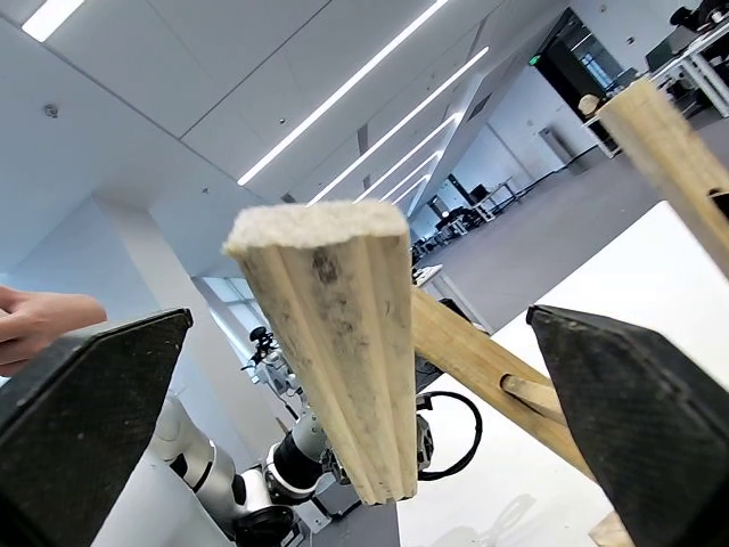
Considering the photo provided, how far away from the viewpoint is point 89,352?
0.206 ft

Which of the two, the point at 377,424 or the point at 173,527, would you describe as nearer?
the point at 377,424

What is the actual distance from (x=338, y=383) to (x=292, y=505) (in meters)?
0.377

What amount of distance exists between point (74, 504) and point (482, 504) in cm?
38.0

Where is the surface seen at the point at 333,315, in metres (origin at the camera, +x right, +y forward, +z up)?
(-0.006, 0.074, -0.004)

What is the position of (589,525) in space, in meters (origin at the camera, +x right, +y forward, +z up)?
(0.170, 0.256, -0.171)

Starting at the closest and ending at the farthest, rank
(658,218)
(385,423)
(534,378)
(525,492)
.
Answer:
(385,423)
(534,378)
(525,492)
(658,218)

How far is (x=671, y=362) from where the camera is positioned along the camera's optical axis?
55 mm

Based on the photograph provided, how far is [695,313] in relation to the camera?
361 millimetres

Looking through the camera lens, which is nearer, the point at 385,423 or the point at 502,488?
the point at 385,423

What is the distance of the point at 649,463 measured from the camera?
5.5 centimetres

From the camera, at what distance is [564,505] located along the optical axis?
0.286 metres

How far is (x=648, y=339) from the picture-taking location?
0.061m

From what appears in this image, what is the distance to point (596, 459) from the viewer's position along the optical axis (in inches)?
2.78

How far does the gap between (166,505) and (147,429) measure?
25.1cm

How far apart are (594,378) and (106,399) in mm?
95

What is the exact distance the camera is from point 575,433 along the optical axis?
7.7 cm

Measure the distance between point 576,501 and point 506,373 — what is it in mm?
159

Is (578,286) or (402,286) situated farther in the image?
(578,286)

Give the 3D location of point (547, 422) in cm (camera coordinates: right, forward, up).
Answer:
(11.2, 20.7, -7.5)

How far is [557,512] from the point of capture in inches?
11.19

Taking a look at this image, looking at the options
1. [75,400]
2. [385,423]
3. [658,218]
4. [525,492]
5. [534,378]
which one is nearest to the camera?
[75,400]

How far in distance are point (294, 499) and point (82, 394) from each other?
383 mm
